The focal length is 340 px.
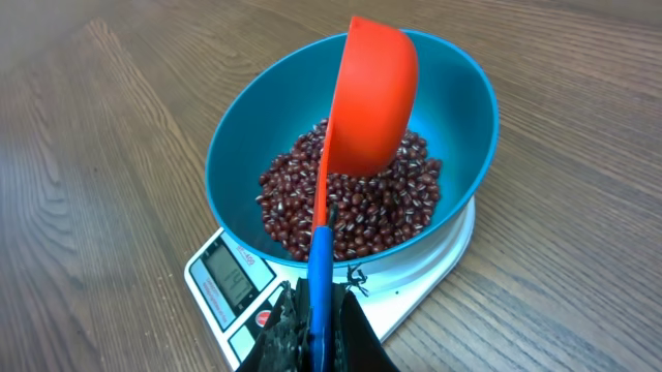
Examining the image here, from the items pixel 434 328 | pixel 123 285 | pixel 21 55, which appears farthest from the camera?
pixel 21 55

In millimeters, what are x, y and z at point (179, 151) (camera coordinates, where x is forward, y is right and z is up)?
(387, -172, 38)

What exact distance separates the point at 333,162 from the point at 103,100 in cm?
51.4

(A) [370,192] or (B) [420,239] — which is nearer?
(B) [420,239]

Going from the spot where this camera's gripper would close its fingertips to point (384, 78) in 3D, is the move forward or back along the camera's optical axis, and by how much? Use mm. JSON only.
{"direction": "forward", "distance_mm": 34}

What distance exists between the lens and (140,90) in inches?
19.26

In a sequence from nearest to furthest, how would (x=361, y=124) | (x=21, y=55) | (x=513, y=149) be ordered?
(x=361, y=124) → (x=513, y=149) → (x=21, y=55)

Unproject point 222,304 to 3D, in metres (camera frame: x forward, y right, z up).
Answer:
(0.248, -0.078, -0.089)

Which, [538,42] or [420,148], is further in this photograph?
[538,42]

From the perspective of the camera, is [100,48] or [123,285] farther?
[100,48]

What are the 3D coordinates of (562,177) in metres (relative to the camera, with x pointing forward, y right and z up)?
(0.243, 0.170, 0.005)

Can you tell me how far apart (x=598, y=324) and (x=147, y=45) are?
2.206 ft

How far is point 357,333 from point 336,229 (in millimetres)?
140

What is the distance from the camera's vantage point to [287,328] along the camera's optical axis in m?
0.07

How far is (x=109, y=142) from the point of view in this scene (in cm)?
44.1

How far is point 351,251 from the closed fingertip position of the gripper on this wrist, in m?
0.10

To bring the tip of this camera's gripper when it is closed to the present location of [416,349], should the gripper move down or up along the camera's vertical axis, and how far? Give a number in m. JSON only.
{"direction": "down", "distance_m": 0.070}

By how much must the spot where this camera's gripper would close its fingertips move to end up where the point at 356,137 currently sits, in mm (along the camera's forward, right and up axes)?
(39, 11, 53)

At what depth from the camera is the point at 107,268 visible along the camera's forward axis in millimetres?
324

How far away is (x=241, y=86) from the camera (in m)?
0.42

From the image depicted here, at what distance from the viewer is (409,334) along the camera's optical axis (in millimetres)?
217

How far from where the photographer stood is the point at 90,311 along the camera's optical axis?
0.991 feet

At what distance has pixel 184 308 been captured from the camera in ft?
0.90

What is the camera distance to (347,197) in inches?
8.62

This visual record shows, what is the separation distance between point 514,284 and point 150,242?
31.3cm

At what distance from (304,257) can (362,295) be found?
46 mm

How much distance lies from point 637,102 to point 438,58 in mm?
178
